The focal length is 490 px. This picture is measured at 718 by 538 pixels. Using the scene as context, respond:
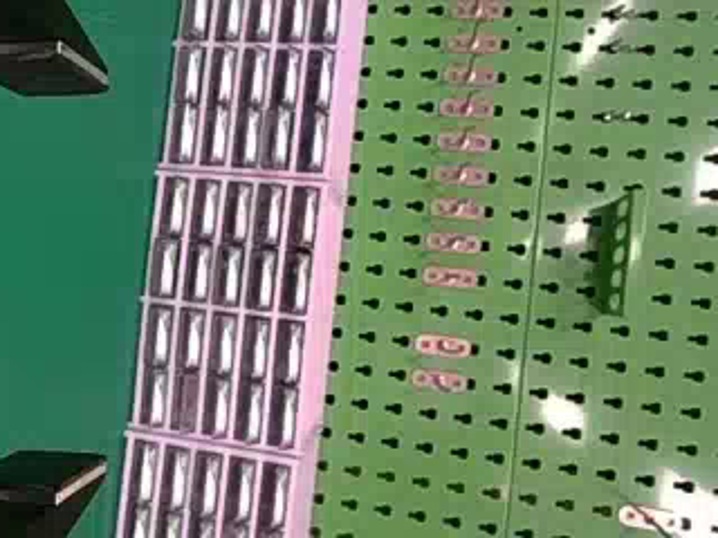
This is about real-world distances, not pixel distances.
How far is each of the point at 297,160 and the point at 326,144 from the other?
0.040m

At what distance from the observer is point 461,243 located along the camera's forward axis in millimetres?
707

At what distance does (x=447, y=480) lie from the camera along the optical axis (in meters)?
0.691

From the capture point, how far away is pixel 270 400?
573 millimetres

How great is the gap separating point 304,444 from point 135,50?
1.667 ft

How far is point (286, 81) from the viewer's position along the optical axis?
0.590 m

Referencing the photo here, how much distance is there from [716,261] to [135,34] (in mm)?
791

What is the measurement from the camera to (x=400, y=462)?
0.700 meters

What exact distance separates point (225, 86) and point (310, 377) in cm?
38.6

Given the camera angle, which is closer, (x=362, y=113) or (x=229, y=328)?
(x=229, y=328)

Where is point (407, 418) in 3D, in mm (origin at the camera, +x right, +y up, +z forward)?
(69, -217, 702)

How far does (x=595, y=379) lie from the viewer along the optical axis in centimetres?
67.4

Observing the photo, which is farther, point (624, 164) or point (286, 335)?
point (624, 164)

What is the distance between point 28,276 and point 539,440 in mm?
651

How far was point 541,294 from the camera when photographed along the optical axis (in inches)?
27.15

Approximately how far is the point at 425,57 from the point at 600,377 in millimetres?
525

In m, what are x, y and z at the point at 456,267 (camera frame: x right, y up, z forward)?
(0.140, 0.001, 0.706)

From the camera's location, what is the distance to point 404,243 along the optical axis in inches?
28.21

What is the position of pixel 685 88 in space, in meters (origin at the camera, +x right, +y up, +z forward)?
(0.458, 0.254, 0.691)

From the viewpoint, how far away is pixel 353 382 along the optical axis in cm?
71.6

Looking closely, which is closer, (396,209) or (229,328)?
(229,328)
